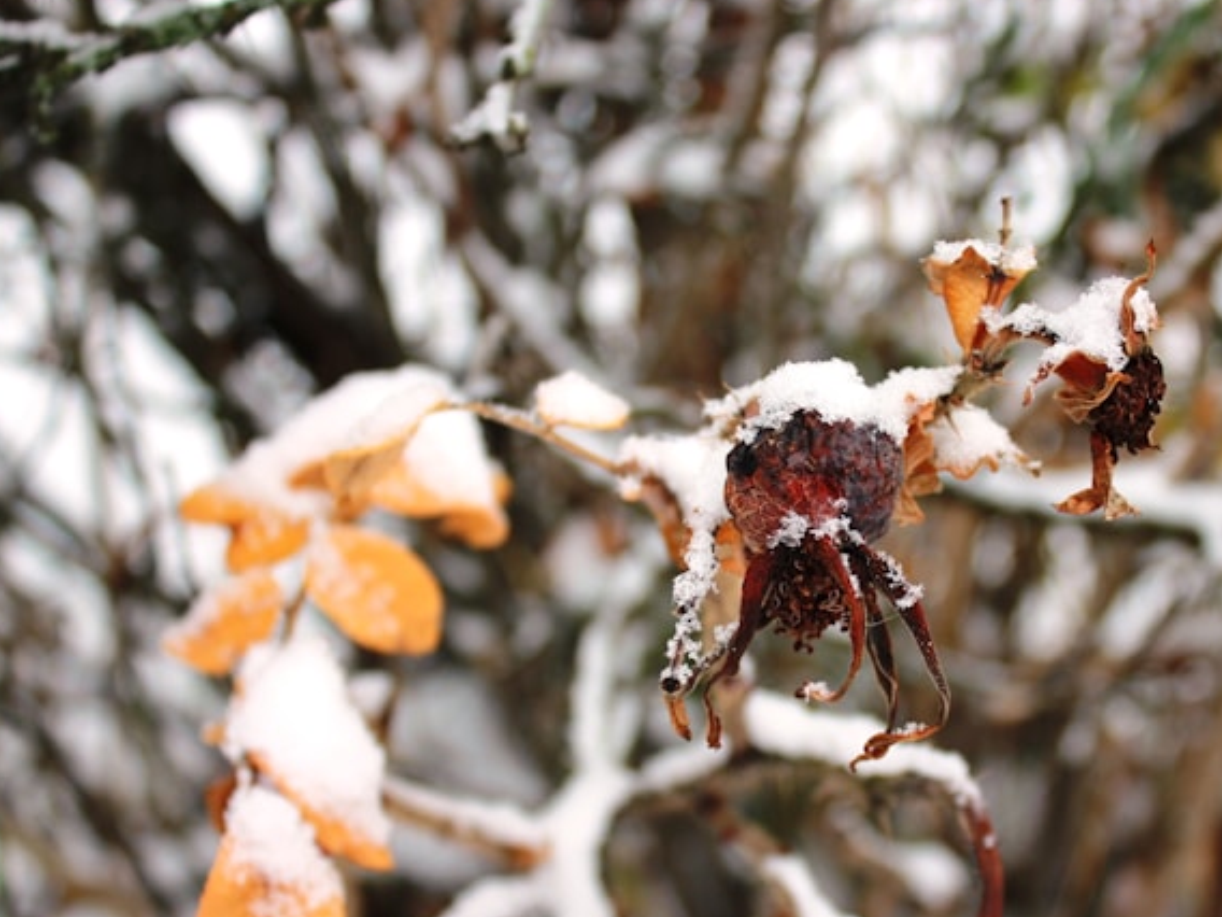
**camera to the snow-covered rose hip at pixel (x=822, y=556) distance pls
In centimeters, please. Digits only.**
16.7

